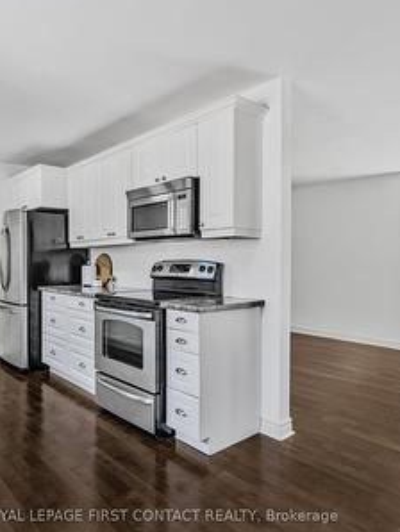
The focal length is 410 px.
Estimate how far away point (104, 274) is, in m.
4.55
